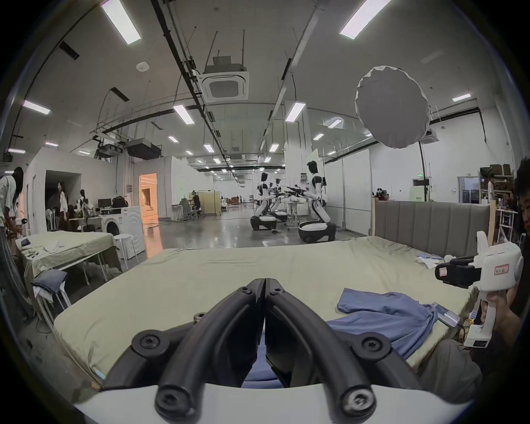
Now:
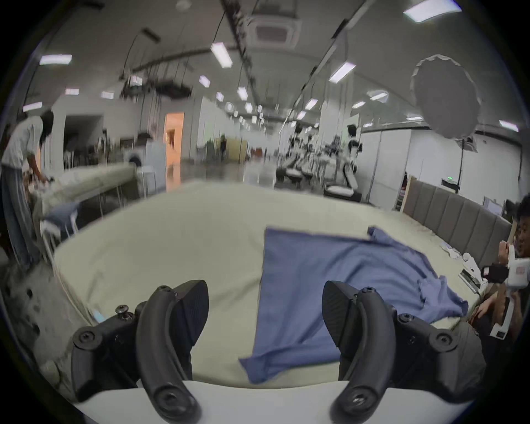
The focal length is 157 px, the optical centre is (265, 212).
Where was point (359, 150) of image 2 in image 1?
[324, 184]
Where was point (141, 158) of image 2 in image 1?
[117, 224]
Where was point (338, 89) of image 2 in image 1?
[295, 127]
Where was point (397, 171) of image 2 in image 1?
[365, 192]
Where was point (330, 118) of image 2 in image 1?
[294, 156]
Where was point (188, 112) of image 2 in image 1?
[160, 171]
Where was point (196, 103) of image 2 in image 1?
[166, 162]
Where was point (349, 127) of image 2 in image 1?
[310, 164]
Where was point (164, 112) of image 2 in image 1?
[137, 173]
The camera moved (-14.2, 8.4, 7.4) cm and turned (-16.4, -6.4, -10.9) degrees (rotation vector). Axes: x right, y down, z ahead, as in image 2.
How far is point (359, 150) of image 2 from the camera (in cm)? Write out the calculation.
Same point in image 1: (324, 184)
Lens distortion: too large to triangulate
Depth ≈ 236.9 cm
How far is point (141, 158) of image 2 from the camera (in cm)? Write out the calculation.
Same point in image 1: (117, 224)
Lens distortion: too large to triangulate
Depth ≈ 182.1 cm
